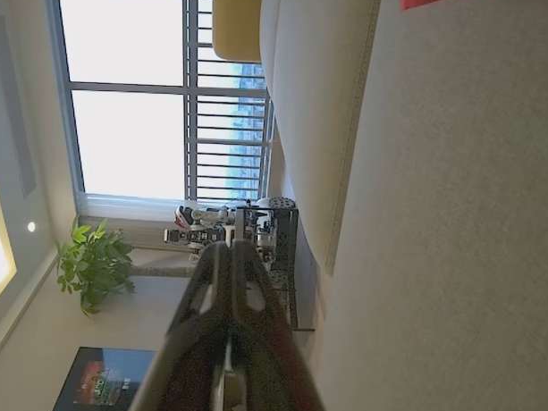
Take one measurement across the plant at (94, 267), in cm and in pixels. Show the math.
Real span ≈ 71.3 cm
Opposite edges: (94, 231), (96, 312)
Apparent span = √((96 - 94)² + (312 - 231)²) = 81 px
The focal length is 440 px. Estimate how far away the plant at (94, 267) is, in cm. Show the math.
Distance = focal length · real span / apparent span = 440 · 71.3 / 81 = 387.3 cm
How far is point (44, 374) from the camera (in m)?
3.229
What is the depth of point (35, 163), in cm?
420.8
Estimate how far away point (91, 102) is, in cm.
417.9
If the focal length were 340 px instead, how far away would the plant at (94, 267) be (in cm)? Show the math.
Distance = focal length · real span / apparent span = 340 · 71.3 / 81 = 299.3 cm
